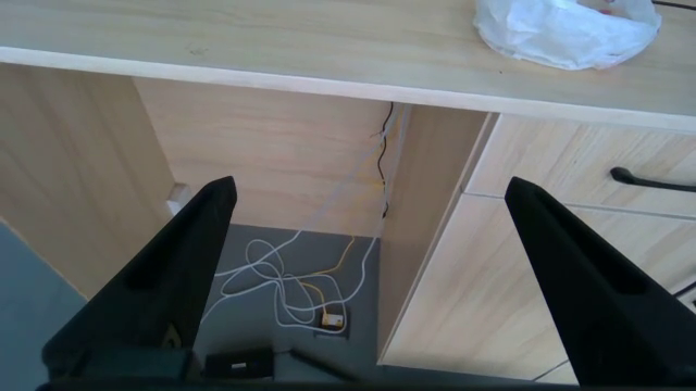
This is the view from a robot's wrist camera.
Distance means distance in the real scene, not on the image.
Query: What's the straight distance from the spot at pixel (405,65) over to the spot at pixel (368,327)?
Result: about 37.5 inches
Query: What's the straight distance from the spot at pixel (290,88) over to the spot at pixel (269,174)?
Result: about 31.8 inches
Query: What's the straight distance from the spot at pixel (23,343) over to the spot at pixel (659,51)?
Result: about 66.7 inches
